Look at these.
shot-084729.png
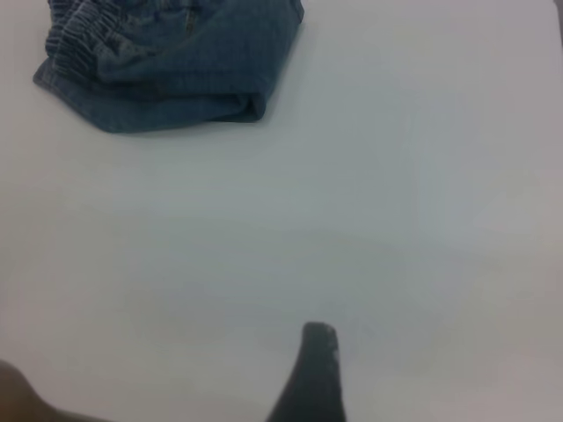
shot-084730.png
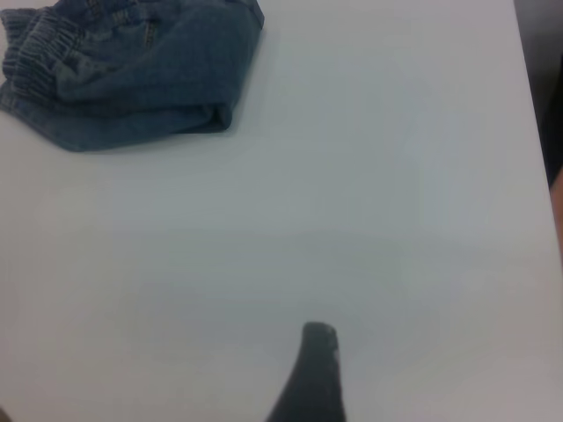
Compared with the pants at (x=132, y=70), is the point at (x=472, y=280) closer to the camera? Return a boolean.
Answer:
true
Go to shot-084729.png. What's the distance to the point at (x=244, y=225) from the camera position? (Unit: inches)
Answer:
The point at (x=244, y=225) sits 18.6 in from the camera.
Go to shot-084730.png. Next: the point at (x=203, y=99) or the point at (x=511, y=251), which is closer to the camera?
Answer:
Measured from the camera, the closer of the point at (x=203, y=99) and the point at (x=511, y=251) is the point at (x=511, y=251).
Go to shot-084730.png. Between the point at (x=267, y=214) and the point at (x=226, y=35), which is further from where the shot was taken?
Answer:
Seen from the camera, of the point at (x=226, y=35) and the point at (x=267, y=214) the further one is the point at (x=226, y=35).
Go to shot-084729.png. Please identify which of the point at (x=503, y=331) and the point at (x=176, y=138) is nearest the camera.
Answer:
Of the point at (x=503, y=331) and the point at (x=176, y=138), the shallower in depth is the point at (x=503, y=331).
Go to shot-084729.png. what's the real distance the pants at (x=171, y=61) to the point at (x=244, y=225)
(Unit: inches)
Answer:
The Euclidean distance from the pants at (x=171, y=61) to the point at (x=244, y=225) measures 7.4 in.
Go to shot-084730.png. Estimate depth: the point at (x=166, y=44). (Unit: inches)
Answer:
The range from the camera to the point at (x=166, y=44) is 21.3 in.
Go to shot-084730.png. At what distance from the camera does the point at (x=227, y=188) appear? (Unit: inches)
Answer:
From where the picture was taken, the point at (x=227, y=188) is about 19.6 in away.
